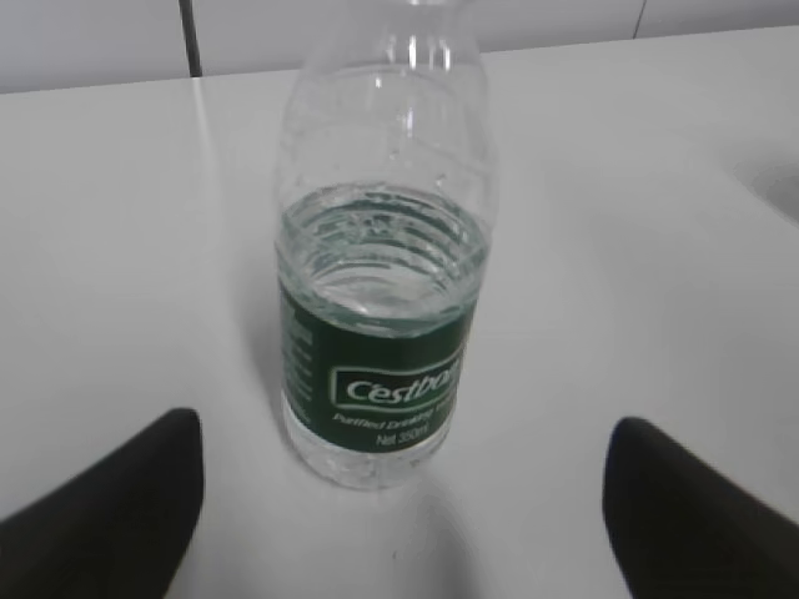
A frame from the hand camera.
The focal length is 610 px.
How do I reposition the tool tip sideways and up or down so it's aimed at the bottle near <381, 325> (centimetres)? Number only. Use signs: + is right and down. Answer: (-0.7, -0.8)
